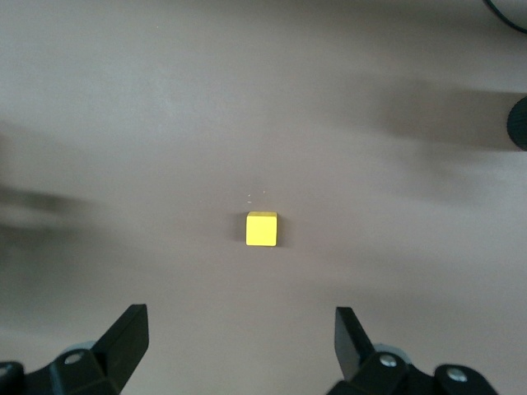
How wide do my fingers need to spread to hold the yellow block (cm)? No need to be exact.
Approx. 5 centimeters.

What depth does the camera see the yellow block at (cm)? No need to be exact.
Approx. 52 centimeters.

